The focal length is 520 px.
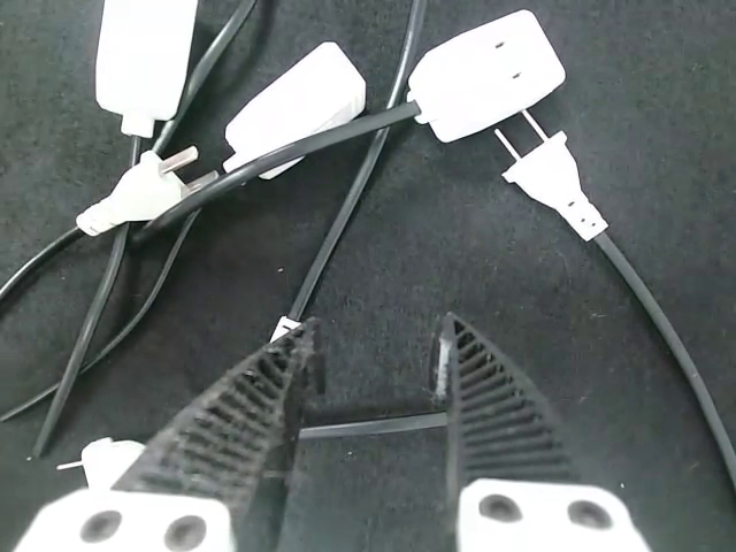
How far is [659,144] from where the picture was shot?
0.645ft

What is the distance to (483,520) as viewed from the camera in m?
0.075

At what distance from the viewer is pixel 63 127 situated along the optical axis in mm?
202

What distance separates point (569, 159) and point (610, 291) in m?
0.052

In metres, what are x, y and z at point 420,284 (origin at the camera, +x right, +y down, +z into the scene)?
(0.022, 0.006, 0.197)

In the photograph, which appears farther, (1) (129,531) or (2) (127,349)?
(2) (127,349)

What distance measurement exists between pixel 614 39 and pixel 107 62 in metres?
0.186

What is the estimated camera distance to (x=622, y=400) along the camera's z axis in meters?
0.195

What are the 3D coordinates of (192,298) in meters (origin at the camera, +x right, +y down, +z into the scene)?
(-0.064, 0.011, 0.199)

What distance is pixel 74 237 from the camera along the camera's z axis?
0.655ft

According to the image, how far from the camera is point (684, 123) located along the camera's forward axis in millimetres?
196

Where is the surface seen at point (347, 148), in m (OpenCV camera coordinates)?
(-0.005, -0.046, 0.199)

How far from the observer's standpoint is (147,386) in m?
0.198

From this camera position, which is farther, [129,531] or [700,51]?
[700,51]

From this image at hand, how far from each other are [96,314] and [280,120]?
100 mm

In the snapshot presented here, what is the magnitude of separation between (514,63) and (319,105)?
6.7 cm

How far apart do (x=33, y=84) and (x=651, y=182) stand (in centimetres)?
23.8

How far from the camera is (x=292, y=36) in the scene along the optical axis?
20.1 centimetres

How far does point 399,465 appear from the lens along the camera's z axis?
0.640 feet
